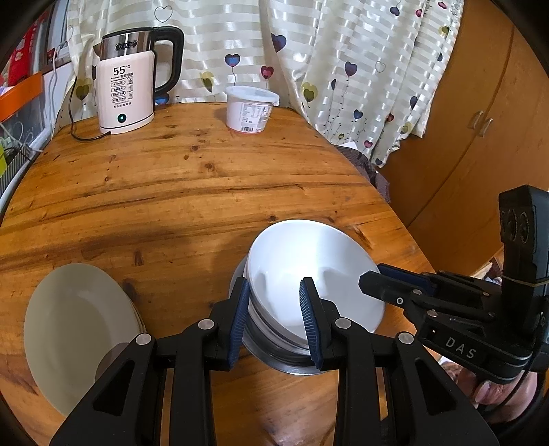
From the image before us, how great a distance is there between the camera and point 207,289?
0.647ft

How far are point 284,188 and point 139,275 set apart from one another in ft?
0.79

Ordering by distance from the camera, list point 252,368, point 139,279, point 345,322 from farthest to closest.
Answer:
1. point 139,279
2. point 252,368
3. point 345,322

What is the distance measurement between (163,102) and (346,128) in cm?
77.5

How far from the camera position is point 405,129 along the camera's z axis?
74.8cm

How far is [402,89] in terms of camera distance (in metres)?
0.62

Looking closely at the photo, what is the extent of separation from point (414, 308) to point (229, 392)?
15.8 cm

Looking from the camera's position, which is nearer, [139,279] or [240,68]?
[139,279]

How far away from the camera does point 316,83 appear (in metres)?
0.59

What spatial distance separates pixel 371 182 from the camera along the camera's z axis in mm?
773

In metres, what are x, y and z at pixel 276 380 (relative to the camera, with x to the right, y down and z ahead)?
(0.004, 0.135, 0.155)

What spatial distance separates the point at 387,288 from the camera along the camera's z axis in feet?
0.43

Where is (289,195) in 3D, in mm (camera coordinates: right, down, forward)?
(25, -53, 318)

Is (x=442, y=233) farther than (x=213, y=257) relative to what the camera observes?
Yes

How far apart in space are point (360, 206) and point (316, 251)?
0.698 ft

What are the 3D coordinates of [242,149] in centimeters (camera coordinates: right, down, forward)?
(-5.8, -15.4, 37.7)

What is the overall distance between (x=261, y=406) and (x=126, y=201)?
0.942 ft

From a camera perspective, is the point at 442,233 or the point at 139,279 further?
the point at 442,233

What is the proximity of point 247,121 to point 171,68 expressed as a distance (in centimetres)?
27.6

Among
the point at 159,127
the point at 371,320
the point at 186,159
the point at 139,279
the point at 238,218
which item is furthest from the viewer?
the point at 159,127

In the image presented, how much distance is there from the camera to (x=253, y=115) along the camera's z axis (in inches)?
15.18

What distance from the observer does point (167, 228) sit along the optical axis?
228 mm

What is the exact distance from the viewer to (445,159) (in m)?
0.66
